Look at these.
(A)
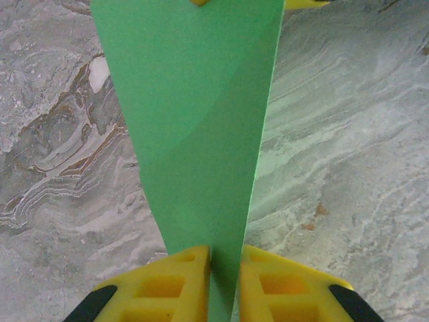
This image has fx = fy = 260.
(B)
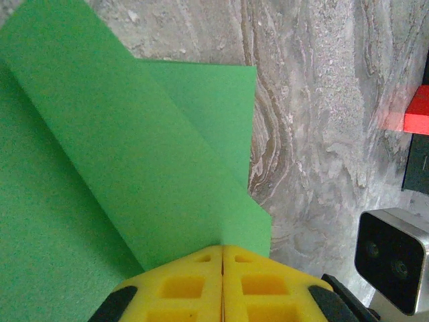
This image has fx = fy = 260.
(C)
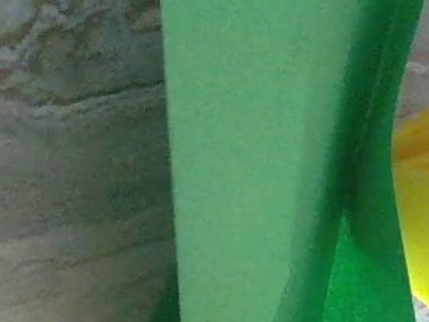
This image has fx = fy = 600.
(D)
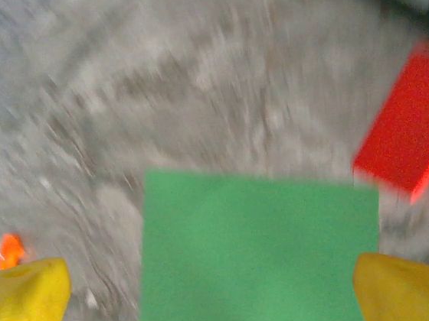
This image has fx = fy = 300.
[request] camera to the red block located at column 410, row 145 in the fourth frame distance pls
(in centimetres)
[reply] Roughly 12.9 centimeters from the viewpoint.
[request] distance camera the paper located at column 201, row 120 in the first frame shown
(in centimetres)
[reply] 11.0 centimeters, roughly.
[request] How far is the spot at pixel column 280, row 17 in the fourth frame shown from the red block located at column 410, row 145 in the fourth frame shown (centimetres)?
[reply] I get 12.3 centimeters.
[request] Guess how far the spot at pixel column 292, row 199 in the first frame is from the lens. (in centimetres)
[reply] 10.2 centimeters or so.
